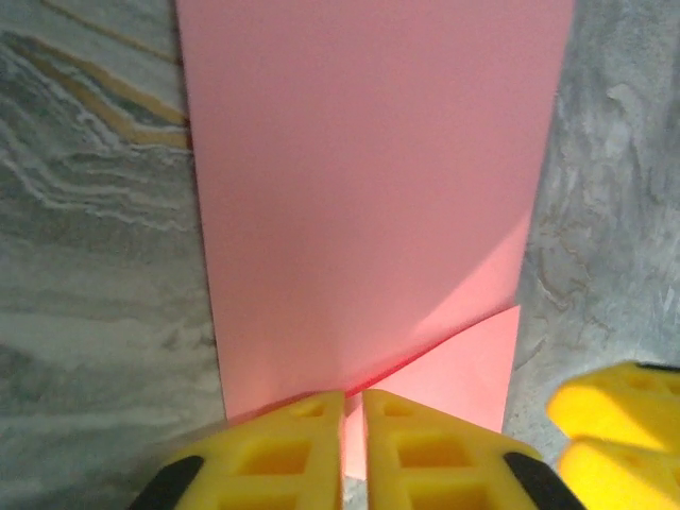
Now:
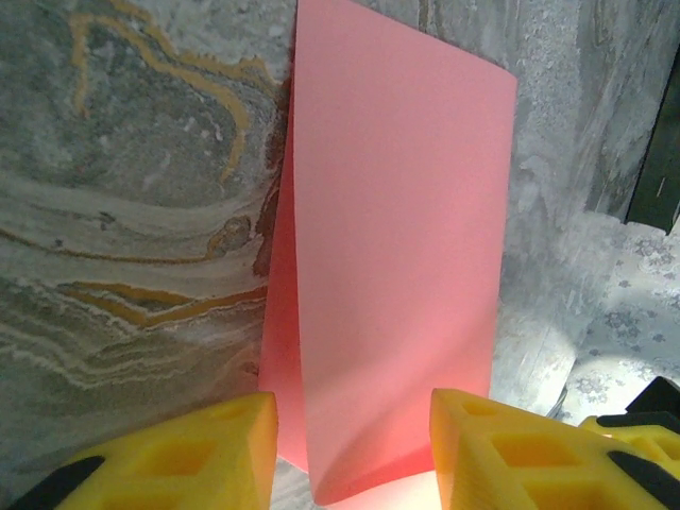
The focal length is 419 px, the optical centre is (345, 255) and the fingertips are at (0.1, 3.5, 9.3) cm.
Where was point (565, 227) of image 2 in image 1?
[662, 199]
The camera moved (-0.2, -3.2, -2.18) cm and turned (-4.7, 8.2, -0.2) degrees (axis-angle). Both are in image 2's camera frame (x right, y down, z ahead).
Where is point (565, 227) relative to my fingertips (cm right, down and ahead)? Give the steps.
Match in image 1: (662, 199)
Lens distortion: small
Corrected for the turn = (662, 199) rotated by (4.7, -8.2, 0.2) degrees = (580, 171)
Parallax in y = 171 − 227 = -56 px
Pixels from centre = 171 − 255 = -84 px
Depth = (focal length × move down − pixels from centre × move ahead) ÷ parallax = (419 × (-3.2) − (-84) × (-2.18)) ÷ (-56) = (-1340.8 − 183.12) ÷ (-56) = -1523.92 ÷ (-56) = 27.2 cm
Right of the camera ≈ 14.5 cm
Down from the camera ≈ -1.8 cm
From the fingertips = (right, down, depth) − fingertips = (14.5, -1.8, 27.2) − (0.1, 3.5, 9.3) = (14.4, -5.3, 17.9) cm
Would the fingertips close on that exact spot? no
